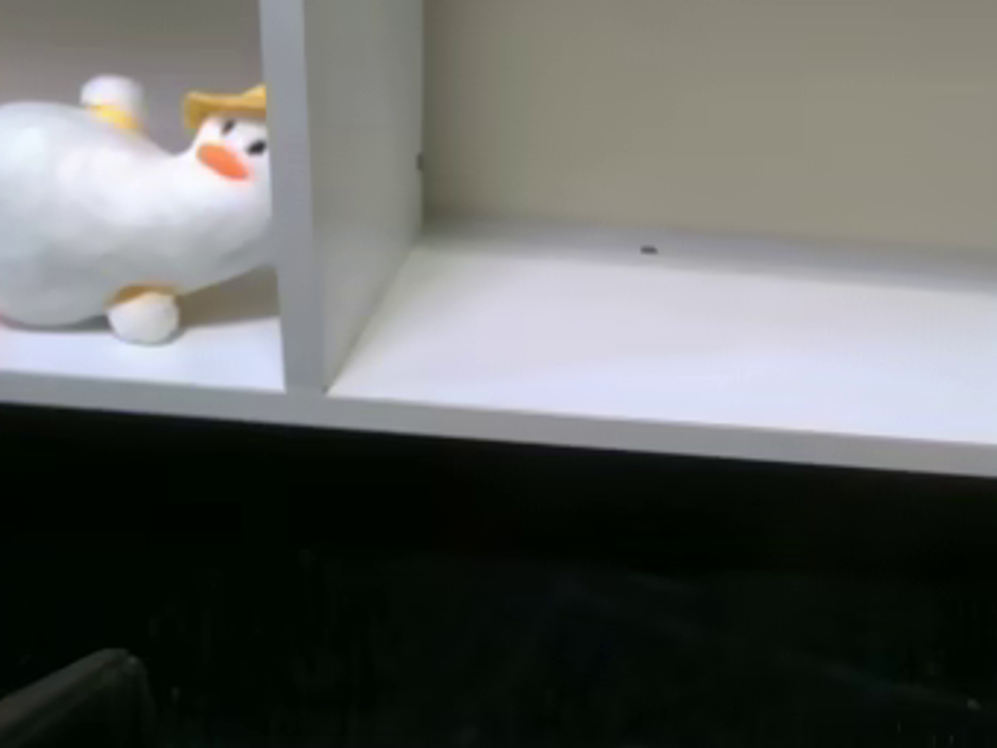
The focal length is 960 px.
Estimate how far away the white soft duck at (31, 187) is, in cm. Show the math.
Real span ≈ 8.3 cm
Endpoints: (21, 322), (38, 103)
Span in pixels = √((38 − 21)² + (322 − 103)²) = 220 px
Distance from the camera = focal length × real span / span in pixels = 960 × 8.3 / 220 = 36.2 cm
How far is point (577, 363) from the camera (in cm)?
37.6
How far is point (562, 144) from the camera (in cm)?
50.0
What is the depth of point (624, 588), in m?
0.405
